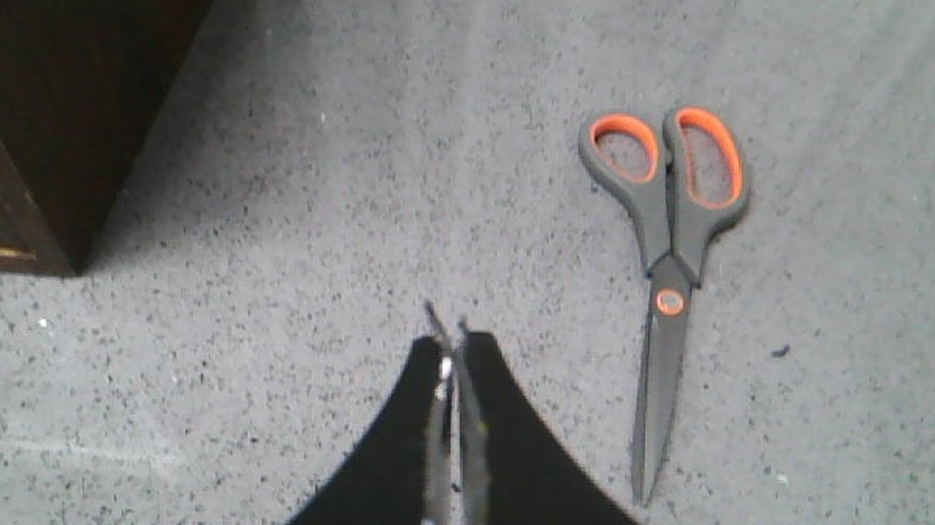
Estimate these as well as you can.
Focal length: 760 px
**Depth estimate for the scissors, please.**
33 cm.

